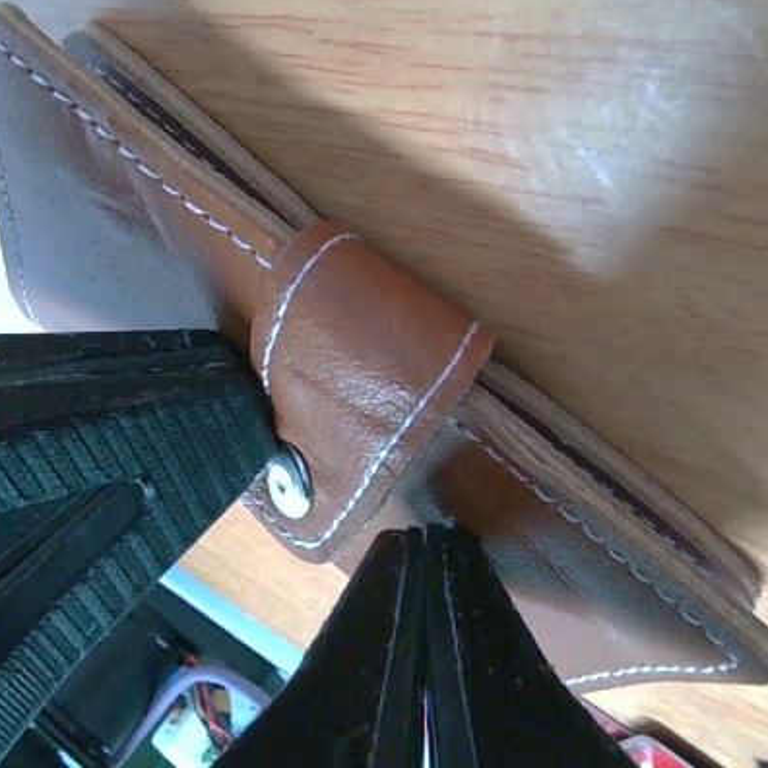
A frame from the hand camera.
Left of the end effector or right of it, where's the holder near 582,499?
right

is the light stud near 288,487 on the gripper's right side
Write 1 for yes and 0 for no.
0

